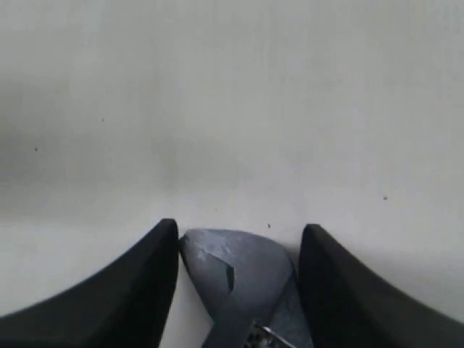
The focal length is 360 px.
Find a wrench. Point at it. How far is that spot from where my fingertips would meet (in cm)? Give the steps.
Where the fingertips would meet: at (236, 258), depth ≈ 12.0 cm
Wrench: at (239, 275), depth ≈ 11.0 cm
Forward = object depth - fingertip depth = 11.0 - 12.0 = -1.0 cm
Right of the fingertips ≈ 0.1 cm
Down from the fingertips ≈ 0.2 cm
Distance = √(forward² + right² + down²) = √((-1.0)² + 0.1² + 0.2²) = 1.0 cm
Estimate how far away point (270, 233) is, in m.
0.13
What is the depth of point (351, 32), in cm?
14.4
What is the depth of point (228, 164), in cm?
13.9
